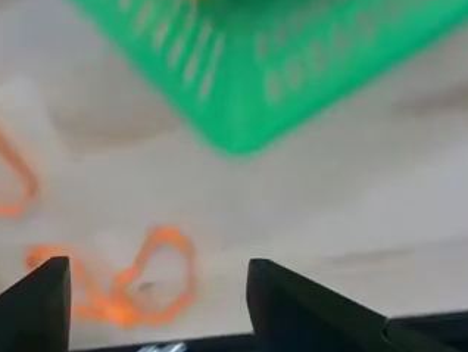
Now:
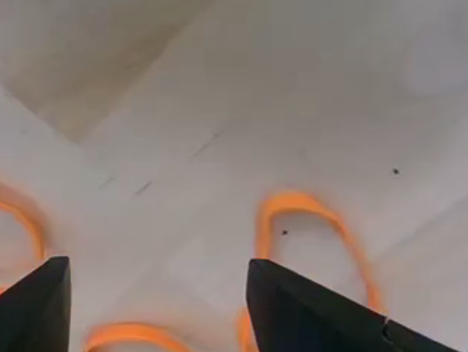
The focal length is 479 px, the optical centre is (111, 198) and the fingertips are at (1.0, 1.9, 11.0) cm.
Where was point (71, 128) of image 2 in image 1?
[75, 152]
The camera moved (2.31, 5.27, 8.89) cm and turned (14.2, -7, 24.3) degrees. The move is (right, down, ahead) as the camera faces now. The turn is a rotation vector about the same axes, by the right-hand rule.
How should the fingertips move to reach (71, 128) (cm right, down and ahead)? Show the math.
Same point in image 1: (75, 152)
Lens distortion: small
With the camera's turn undone = (75, 152) rotated by (-14.2, 7, -24.3) degrees = (141, 275)
Shift in y = 275 − 128 = 147 px
Pixels from centre = 275 − 198 = 77 px
Depth = (focal length × move down − pixels from centre × move ahead) / shift = (479 × 5.27 − 77 × 8.89) / 147 = (2524.33 − 684.53) / 147 = 1839.8 / 147 = 12.5 cm
Right of the camera = (x − centre x) × depth / focal length = (71 − 111) × 12.5 / 479 = -1.0 cm
Down from the camera = (y − centre y) × depth / focal length = (128 − 198) × 12.5 / 479 = -1.8 cm
Offset = (right, down, depth) − fingertips = (-1.0, -1.8, 12.5) − (1.0, 1.9, 11.0) = (-2.0, -3.7, 1.5) cm
Between the fingers? no
